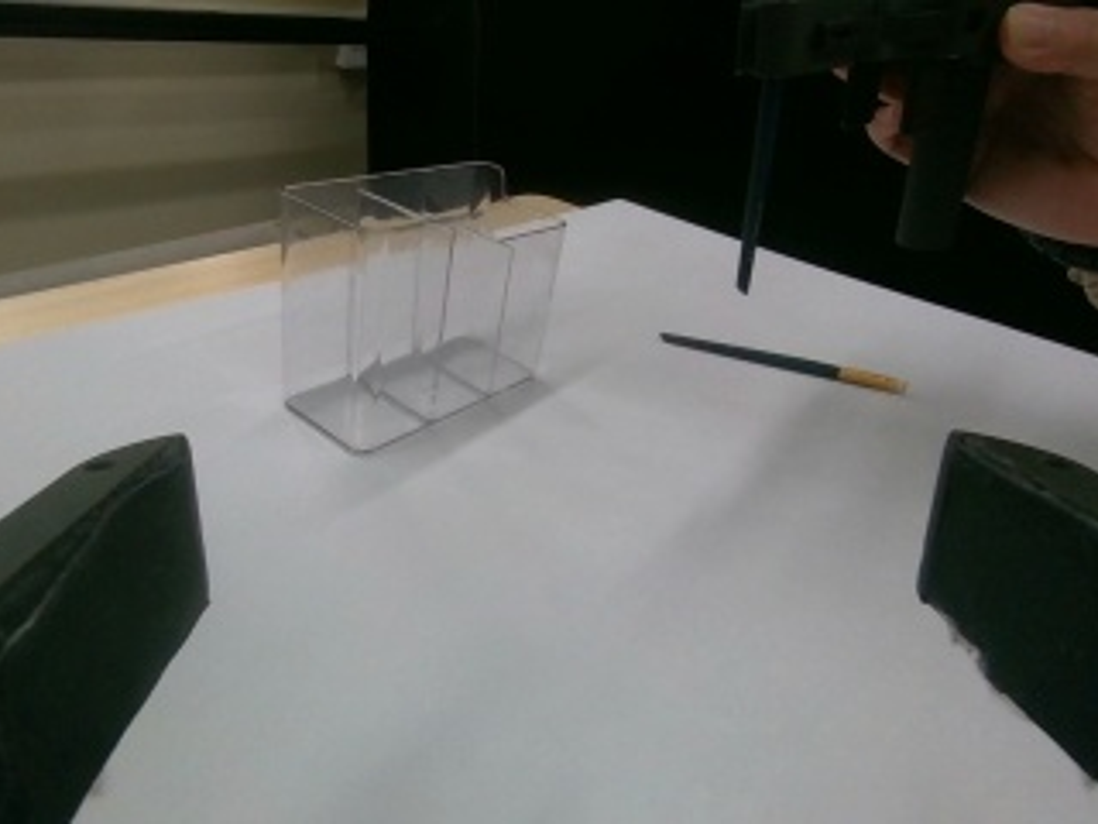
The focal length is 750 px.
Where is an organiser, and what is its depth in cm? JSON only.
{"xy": [423, 293], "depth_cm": 30.5}
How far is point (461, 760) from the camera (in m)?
0.207
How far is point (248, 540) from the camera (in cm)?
27.0
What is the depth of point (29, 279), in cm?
141.1
